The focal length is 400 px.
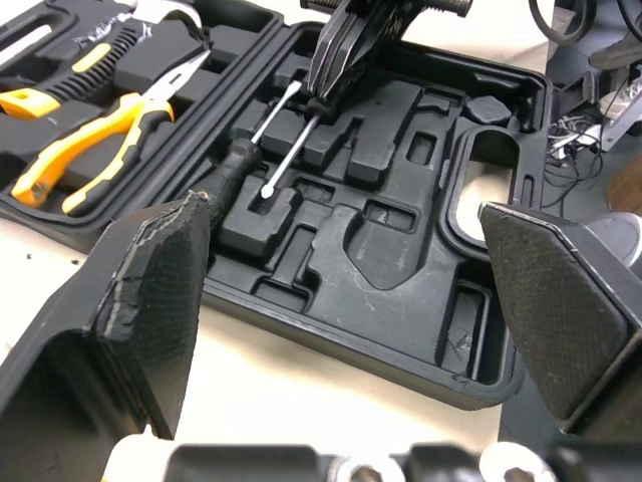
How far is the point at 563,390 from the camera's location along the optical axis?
70 mm

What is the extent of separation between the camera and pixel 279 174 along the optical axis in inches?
8.78

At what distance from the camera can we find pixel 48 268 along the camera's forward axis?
0.693 ft

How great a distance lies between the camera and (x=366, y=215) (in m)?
0.229

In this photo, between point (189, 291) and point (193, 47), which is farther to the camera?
point (193, 47)

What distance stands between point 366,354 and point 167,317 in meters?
0.109

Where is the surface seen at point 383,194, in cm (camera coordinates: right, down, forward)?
(3.6, -2.7, 23.1)

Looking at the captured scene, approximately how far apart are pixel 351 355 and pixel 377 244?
0.217 feet

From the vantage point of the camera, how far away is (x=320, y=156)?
0.232 metres

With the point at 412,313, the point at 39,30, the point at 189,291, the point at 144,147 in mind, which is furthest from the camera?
the point at 39,30

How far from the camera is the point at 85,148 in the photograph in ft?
0.753

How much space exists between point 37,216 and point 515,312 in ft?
0.722

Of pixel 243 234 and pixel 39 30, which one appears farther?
pixel 39 30

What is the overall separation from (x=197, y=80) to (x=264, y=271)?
0.147m

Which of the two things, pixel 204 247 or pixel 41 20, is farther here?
pixel 41 20

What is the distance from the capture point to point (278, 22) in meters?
0.291

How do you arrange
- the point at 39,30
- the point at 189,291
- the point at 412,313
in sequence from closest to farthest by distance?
the point at 189,291 → the point at 412,313 → the point at 39,30

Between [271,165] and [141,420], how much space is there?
7.33 inches

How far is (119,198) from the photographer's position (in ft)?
0.660

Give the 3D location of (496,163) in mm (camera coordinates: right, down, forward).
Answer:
(112, -50, 253)

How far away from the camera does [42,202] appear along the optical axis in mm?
209

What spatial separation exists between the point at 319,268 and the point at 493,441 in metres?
0.105

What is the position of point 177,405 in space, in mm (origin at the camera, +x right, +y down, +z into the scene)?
(-27, 30, 72)
